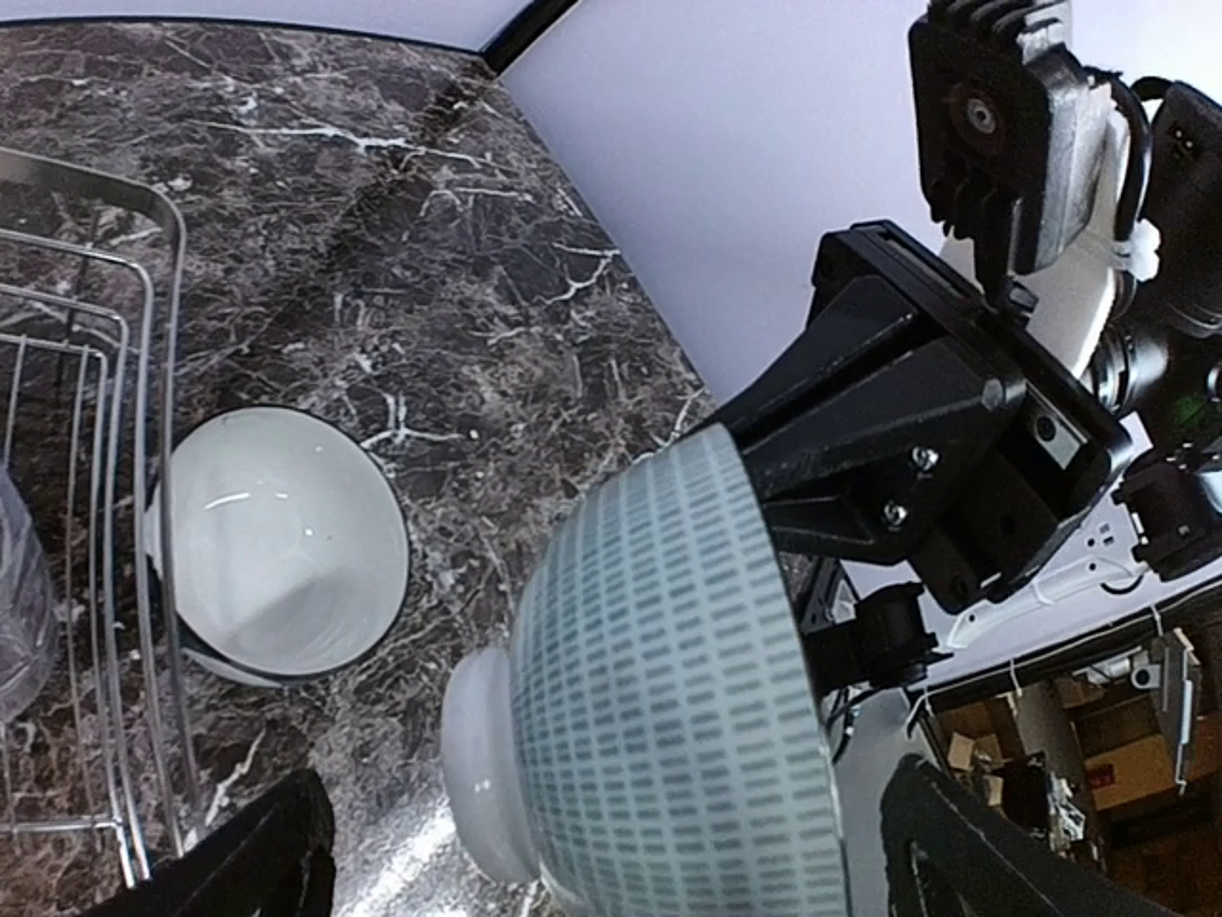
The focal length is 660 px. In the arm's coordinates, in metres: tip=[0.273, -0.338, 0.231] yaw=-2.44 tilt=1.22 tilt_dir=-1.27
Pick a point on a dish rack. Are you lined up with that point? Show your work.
Dish rack: pixel (100, 759)
Spot straight below the gripper: (231, 812)
Offset right in the image ~ -0.059 m
Offset up in the image ~ 0.007 m
Image right, in the arm's axes = (cos(yaw), sin(yaw)) = (cos(-2.44), sin(-2.44)) = (-0.764, -0.645)
Image up, in the arm's axes = (-sin(yaw), cos(yaw)) = (0.645, -0.764)
Move = offset right * image right + offset up * image up = -0.059 * (-0.764, -0.645) + 0.007 * (0.645, -0.764) = (0.050, 0.033) m
Target = tip + move = (0.273, -0.338) + (0.050, 0.033) = (0.323, -0.305) m
Distance to move = sqrt(0.050**2 + 0.033**2) = 0.060 m
Lined up (within 0.02 m)? 0.060 >= 0.02, so no
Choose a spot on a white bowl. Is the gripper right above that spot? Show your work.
White bowl: pixel (291, 533)
Spot straight below the gripper: (231, 812)
Offset right in the image ~ -0.002 m
Offset up in the image ~ 0.128 m
Image right, in the arm's axes = (cos(yaw), sin(yaw)) = (cos(-2.44), sin(-2.44)) = (-0.764, -0.645)
Image up, in the arm's axes = (-sin(yaw), cos(yaw)) = (0.645, -0.764)
Move = offset right * image right + offset up * image up = -0.002 * (-0.764, -0.645) + 0.128 * (0.645, -0.764) = (0.084, -0.097) m
Target = tip + move = (0.273, -0.338) + (0.084, -0.097) = (0.357, -0.435) m
Distance to move = sqrt(0.084**2 + (-0.097)**2) = 0.128 m
Lined up (within 0.02 m)? 0.128 >= 0.02, so no
